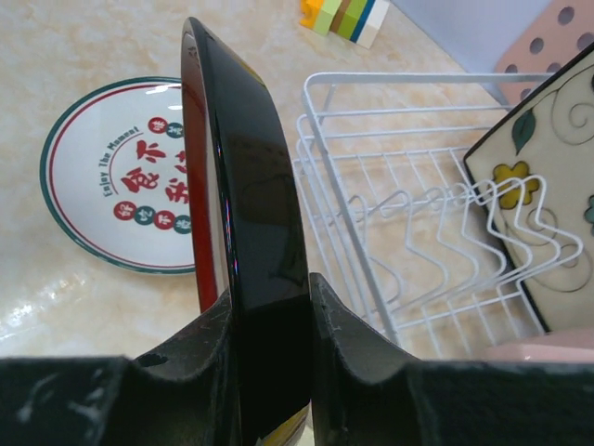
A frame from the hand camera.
Give me the depth of the point at <45, 98>. [inches] Format: JSON -> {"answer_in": 14.4}
what depth is the point at <43, 336> at
[inches] Format: JSON -> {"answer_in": 11.1}
how much farther is the point at <296, 93> compared to the point at <219, 116>
[inches] Format: JSON -> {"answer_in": 13.5}
camera to the point at <561, 163> distance pls
[inches] Format: JSON -> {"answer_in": 14.0}
which one closer to camera, the point at <561, 163> or the point at <287, 352>? Format: JSON -> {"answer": "point at <287, 352>"}
How far do you reckon the point at <296, 93> is from the point at <561, 163>? [inches] Format: JSON -> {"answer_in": 10.8}
